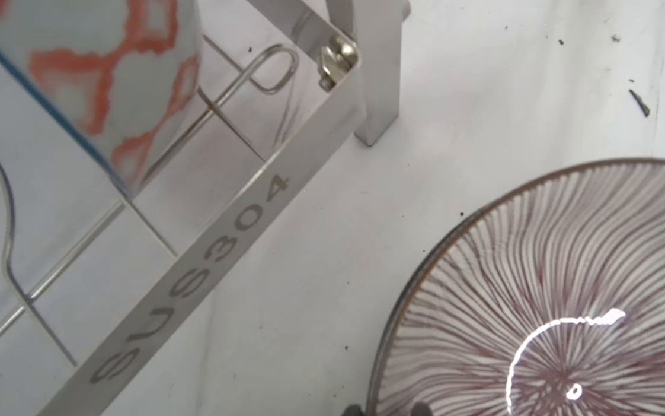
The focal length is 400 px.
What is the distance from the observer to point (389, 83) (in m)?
0.137

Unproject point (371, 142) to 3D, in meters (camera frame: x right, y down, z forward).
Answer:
(0.018, -0.026, 0.166)

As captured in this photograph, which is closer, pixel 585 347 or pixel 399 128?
pixel 585 347

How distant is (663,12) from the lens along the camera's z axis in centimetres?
16.3

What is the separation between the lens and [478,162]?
16.1 cm

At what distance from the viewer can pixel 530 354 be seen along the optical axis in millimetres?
115

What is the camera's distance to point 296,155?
4.29 inches

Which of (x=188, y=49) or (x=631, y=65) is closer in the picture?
(x=188, y=49)

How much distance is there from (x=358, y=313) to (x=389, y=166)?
5.7 centimetres

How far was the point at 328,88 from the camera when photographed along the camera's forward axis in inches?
4.54

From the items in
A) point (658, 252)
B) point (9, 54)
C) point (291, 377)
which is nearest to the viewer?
point (9, 54)

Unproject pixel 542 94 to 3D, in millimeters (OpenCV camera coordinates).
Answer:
(93, -47, 163)

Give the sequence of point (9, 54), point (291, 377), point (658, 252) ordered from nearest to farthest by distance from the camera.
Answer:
point (9, 54)
point (658, 252)
point (291, 377)

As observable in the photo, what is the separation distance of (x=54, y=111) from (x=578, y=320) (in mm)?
137

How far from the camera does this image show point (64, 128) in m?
0.081

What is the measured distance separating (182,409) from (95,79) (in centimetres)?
12.1

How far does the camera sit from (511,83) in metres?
0.166

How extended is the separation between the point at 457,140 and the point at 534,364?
3.45 inches

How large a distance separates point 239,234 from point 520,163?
0.382 ft

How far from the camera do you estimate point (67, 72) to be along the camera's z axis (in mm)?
76

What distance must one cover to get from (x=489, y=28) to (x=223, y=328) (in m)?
0.165

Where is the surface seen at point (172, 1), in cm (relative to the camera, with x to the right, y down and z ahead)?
(-3.4, -4.2, 9.2)

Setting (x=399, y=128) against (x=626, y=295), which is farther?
(x=399, y=128)
